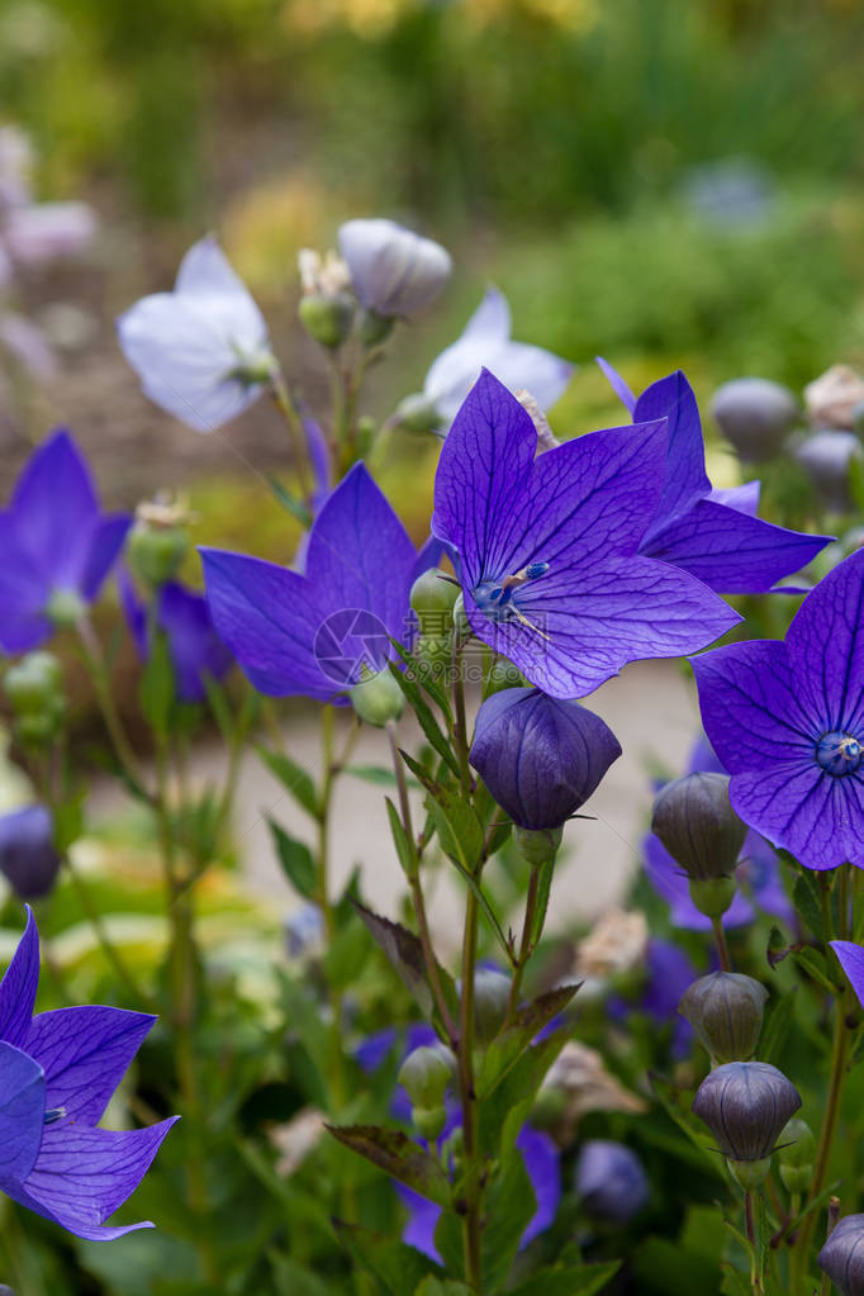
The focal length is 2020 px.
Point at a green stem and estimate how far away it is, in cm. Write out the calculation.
Pixel: (523, 946)
Opposite edges: (508, 1025), (537, 868)
Span in the image = sqrt((537 - 508)^2 + (1025 - 868)^2) = 160 px
Real span: about 3.2 cm
Depth = focal length * real span / span in the image = 2020 * 3.2 / 160 = 40.4 cm
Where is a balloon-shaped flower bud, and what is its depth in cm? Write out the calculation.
Pixel: (540, 754)
Opposite edges: (478, 713), (593, 791)
Span in the image = sqrt((593 - 478)^2 + (791 - 713)^2) = 139 px
Real span: about 2.5 cm
Depth = focal length * real span / span in the image = 2020 * 2.5 / 139 = 36.3 cm
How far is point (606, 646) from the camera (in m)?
0.38
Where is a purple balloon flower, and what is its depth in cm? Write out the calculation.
Pixel: (563, 547)
Opposite edges: (461, 407), (648, 656)
Span in the image = sqrt((648 - 461)^2 + (656 - 407)^2) = 311 px
Real span: about 5.8 cm
Depth = focal length * real span / span in the image = 2020 * 5.8 / 311 = 37.7 cm
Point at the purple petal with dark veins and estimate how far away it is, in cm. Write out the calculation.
Pixel: (732, 547)
Opposite edges: (645, 541), (813, 558)
Span in the image = sqrt((813 - 645)^2 + (558 - 541)^2) = 169 px
Real span: about 3.4 cm
Depth = focal length * real span / span in the image = 2020 * 3.4 / 169 = 40.6 cm
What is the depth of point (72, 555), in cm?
60.2
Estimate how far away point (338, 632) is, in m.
0.41
